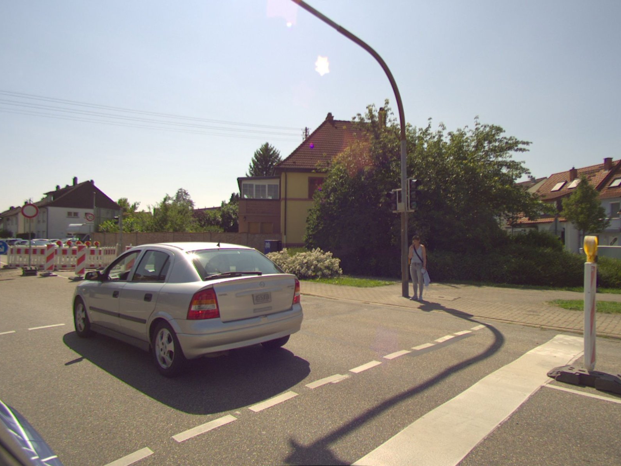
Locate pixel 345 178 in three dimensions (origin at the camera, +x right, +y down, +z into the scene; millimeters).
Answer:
(1816, -2746, 19946)

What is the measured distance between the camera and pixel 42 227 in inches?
2357

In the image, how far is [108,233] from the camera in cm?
3384

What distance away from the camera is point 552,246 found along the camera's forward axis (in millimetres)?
17837

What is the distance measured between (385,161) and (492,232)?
18.9 ft

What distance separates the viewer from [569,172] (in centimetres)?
4249

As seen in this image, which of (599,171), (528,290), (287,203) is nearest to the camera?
(528,290)

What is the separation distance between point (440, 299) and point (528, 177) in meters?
12.8

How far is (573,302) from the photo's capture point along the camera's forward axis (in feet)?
29.6

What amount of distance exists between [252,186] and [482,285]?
21.2 metres

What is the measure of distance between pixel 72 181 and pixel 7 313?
212 ft

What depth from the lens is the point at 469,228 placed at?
53.4 ft

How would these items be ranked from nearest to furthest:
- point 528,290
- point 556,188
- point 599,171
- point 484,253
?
point 528,290 < point 484,253 < point 599,171 < point 556,188

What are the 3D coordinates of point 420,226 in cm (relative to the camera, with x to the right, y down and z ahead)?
(478, -28, 1665)

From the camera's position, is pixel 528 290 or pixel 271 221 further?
pixel 271 221

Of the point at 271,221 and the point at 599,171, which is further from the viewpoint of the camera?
the point at 599,171

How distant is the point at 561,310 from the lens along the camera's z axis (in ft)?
26.6

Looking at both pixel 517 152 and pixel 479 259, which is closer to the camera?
pixel 479 259

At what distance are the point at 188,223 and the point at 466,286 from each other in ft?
111

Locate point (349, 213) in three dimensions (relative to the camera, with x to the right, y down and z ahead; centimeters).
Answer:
(185, -91, 1799)

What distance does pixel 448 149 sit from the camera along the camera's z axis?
18271 mm

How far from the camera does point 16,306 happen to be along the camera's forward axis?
29.1 feet

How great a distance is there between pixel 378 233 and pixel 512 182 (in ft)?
23.8
